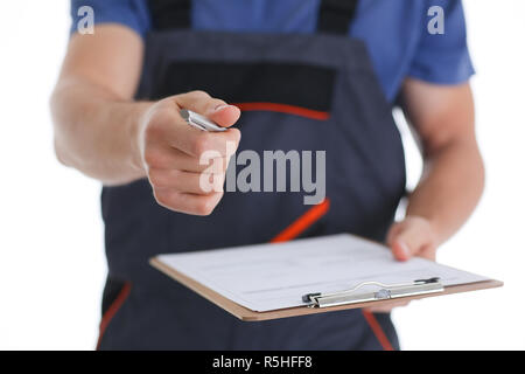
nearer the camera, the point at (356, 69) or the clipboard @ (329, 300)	the clipboard @ (329, 300)
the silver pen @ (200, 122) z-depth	77.5 cm
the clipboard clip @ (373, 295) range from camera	84.9 cm
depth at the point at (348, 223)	118.9 cm
